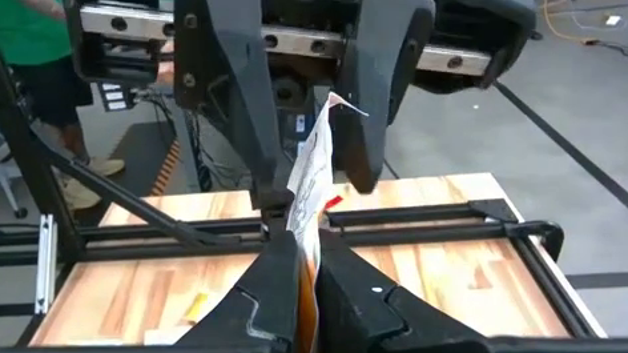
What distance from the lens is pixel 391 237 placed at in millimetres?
717

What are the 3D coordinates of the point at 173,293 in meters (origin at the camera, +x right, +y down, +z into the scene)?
(-0.217, 0.181, 0.648)

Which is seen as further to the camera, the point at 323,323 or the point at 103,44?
the point at 103,44

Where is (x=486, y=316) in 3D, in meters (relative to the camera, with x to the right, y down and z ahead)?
(0.226, 0.185, 0.594)

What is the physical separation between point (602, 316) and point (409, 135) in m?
1.492

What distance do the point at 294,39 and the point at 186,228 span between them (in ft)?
1.898

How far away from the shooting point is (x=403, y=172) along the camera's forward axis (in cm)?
247.4

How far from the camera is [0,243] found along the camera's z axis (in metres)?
0.746

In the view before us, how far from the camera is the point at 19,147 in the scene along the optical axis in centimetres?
58.6

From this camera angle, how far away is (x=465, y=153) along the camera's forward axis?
260.2 cm

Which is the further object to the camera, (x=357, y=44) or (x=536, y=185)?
(x=536, y=185)

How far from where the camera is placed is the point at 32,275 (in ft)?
6.204

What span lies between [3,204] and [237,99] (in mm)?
2842

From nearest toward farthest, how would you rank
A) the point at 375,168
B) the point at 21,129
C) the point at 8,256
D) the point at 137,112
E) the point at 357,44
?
the point at 375,168 < the point at 357,44 < the point at 21,129 < the point at 8,256 < the point at 137,112

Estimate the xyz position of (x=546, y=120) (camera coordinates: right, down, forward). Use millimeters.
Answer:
(1450, -351, 2876)

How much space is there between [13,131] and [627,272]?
2.059 m

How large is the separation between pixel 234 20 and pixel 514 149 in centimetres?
272.7

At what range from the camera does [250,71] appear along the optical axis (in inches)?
5.38

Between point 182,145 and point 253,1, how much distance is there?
1703 mm

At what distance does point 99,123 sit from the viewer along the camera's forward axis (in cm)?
305.0

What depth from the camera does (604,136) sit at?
105.01 inches

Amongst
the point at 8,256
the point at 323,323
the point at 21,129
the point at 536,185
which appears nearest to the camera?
the point at 323,323

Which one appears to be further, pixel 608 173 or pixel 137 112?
pixel 137 112
